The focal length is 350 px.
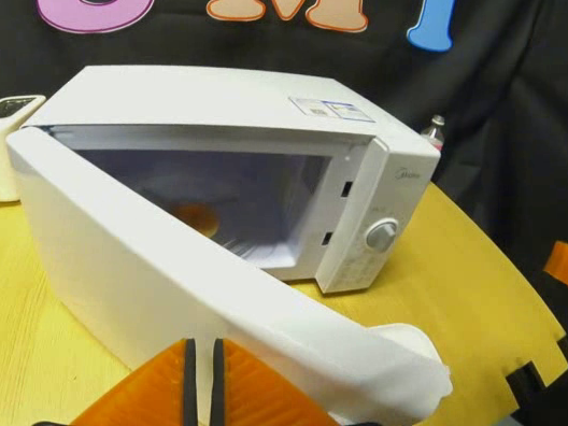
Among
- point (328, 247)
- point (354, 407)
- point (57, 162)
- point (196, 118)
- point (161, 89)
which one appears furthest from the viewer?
point (328, 247)

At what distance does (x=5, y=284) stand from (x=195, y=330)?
13.75 inches

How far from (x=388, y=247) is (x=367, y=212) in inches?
2.78

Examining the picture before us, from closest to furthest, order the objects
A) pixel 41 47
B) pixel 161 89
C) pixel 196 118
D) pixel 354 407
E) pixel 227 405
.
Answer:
pixel 227 405 < pixel 354 407 < pixel 196 118 < pixel 161 89 < pixel 41 47

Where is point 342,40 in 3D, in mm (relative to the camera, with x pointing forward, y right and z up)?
(639, 144, 405)

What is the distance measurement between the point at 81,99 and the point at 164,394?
1.030 feet

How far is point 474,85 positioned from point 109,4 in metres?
0.917

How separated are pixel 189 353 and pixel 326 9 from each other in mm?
710

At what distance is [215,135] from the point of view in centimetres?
27.3

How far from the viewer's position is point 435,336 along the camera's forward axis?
15.57 inches

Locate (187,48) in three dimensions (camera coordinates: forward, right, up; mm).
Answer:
(596, -177, 374)

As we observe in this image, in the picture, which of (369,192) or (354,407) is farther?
(369,192)

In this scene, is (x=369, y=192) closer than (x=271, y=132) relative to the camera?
No

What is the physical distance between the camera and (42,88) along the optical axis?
0.570m

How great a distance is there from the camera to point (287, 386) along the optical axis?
0.108 m

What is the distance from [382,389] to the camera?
119 mm

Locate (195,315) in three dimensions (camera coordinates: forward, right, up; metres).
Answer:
(0.149, -0.039, -0.054)

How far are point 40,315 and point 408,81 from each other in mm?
878

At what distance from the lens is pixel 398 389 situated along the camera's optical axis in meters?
0.120

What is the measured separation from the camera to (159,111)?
27.4cm

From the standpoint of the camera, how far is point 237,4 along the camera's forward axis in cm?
54.5

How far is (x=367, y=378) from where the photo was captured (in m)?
0.121
